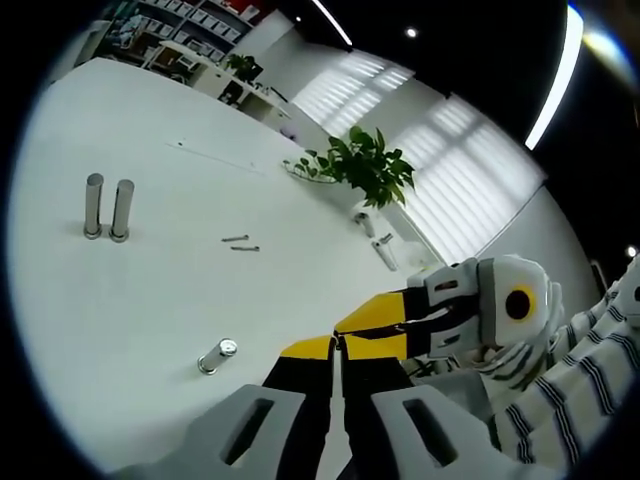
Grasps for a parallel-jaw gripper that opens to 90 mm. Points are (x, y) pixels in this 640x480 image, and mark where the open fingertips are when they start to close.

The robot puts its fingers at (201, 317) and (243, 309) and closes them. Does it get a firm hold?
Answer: No

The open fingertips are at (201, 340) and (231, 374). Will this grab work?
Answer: Yes

